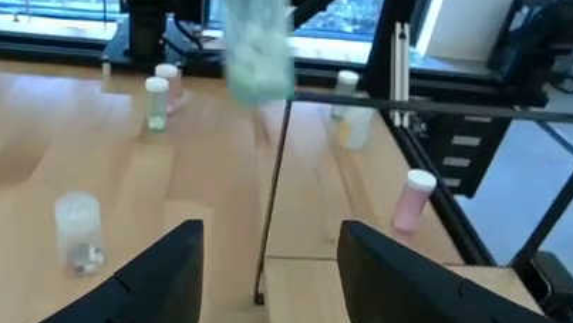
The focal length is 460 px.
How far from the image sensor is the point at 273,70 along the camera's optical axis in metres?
0.153

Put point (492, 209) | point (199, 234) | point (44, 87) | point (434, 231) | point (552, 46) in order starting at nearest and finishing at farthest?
point (199, 234) → point (434, 231) → point (44, 87) → point (552, 46) → point (492, 209)

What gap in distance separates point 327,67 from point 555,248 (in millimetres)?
1471

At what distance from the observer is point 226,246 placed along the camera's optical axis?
0.412 meters

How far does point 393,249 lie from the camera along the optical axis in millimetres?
90

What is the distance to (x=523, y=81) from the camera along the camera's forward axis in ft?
2.599

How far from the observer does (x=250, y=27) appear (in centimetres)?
15.0

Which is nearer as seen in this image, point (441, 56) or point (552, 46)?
point (552, 46)

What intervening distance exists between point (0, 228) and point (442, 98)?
0.665 m

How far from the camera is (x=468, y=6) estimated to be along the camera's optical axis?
336.3 centimetres

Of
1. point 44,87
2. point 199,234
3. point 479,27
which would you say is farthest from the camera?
point 479,27

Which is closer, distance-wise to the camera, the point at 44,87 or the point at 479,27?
the point at 44,87

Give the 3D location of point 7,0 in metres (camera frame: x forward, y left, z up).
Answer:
(2.576, 1.671, 0.968)

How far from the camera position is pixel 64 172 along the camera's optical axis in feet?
1.507

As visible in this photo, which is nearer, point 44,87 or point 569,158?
point 44,87

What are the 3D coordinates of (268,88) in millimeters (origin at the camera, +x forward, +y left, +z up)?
(153, 7, 24)

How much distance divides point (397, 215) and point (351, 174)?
95 mm

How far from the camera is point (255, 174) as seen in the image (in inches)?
20.30

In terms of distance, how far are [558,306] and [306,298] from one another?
19.1 centimetres

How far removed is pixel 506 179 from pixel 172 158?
6.649 ft

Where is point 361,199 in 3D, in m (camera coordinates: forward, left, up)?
(0.511, -0.079, -0.042)

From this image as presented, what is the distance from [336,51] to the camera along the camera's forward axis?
32.66 inches
